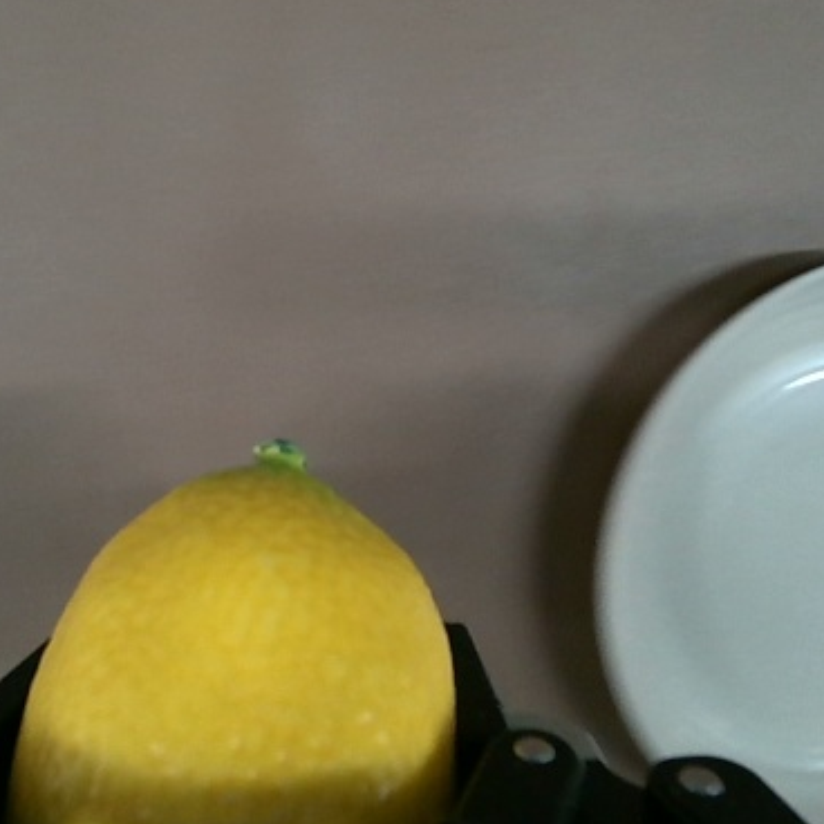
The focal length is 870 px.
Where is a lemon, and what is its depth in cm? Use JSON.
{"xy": [240, 717], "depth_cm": 10.0}
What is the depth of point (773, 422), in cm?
27.5
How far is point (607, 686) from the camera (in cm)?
28.9
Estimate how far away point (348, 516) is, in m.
0.130
